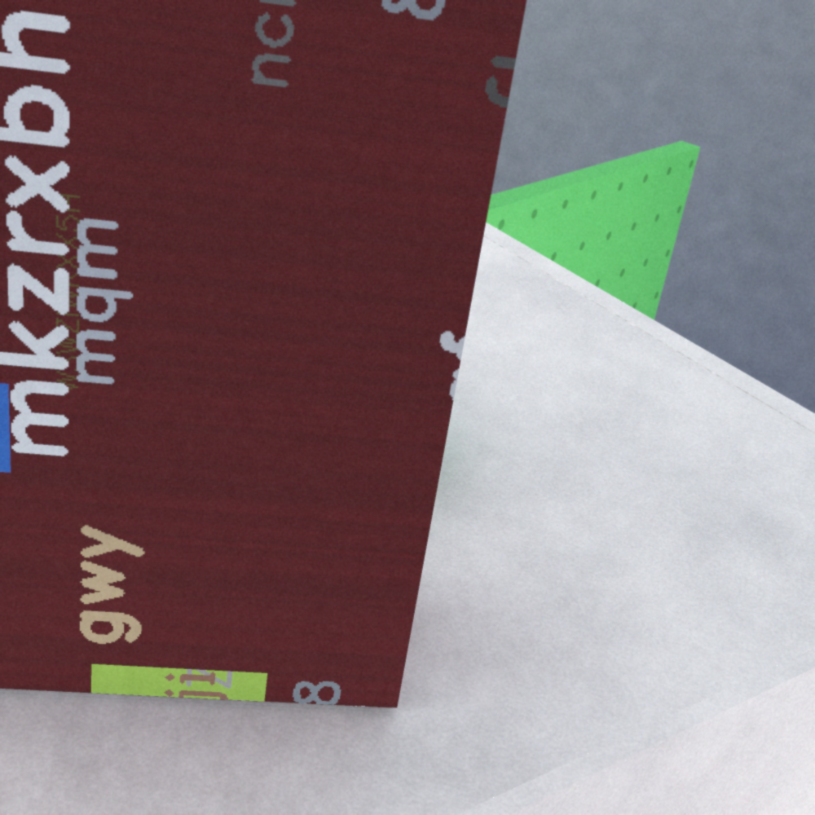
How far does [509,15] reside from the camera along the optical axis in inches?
5.83

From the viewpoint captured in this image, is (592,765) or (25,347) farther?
(592,765)

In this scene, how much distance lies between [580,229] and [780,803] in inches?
29.93

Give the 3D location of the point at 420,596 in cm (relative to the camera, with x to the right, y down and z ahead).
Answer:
(0.3, 3.8, 23.4)

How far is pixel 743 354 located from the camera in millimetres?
3085

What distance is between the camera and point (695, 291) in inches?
116.27

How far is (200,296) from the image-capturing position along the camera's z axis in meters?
0.163

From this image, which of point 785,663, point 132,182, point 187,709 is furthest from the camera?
point 785,663

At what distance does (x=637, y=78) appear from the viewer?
263.7cm

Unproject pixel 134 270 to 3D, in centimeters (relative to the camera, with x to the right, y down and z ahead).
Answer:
(-3.8, -1.9, 16.1)

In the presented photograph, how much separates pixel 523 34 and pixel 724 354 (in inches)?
40.96

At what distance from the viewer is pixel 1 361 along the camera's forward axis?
16.6 centimetres

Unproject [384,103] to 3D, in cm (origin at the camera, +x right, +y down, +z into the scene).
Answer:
(-0.3, -4.0, 15.2)

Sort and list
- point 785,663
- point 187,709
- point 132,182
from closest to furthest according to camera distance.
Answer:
1. point 132,182
2. point 187,709
3. point 785,663

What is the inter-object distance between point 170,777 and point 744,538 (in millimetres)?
147

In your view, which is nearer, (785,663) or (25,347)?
(25,347)

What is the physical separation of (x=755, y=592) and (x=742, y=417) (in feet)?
0.275

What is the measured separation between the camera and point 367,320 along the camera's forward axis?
0.167 meters

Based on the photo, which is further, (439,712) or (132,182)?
(439,712)

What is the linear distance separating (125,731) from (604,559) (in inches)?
4.38

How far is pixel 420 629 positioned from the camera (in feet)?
0.738

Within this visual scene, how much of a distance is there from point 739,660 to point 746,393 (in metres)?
0.126

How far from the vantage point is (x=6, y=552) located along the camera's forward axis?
182 millimetres
